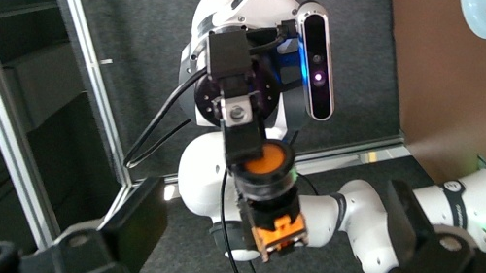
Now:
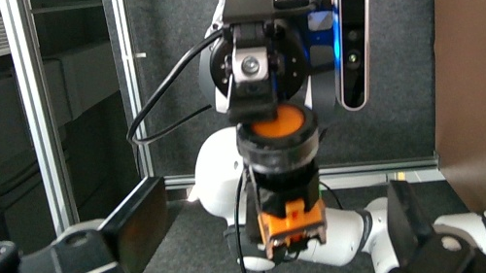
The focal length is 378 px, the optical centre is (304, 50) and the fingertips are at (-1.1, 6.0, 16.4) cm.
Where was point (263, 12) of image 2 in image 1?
[244, 66]
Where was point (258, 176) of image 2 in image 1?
[251, 202]
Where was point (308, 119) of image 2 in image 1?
[288, 153]
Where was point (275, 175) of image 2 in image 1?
[266, 201]
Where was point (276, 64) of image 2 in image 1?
[257, 106]
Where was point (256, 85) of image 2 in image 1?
[243, 128]
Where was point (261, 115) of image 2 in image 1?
[252, 156]
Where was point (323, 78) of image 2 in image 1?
[292, 91]
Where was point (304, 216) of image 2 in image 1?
[290, 227]
